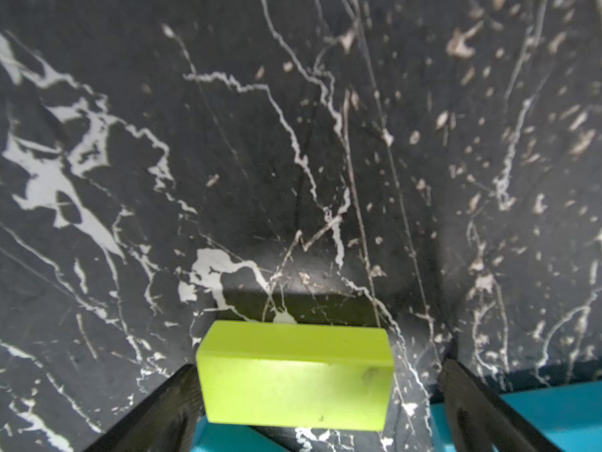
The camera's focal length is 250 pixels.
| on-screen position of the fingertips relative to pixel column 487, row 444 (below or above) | Above |
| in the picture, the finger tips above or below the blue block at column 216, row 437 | Above |
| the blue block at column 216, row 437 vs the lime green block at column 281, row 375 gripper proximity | The lime green block |
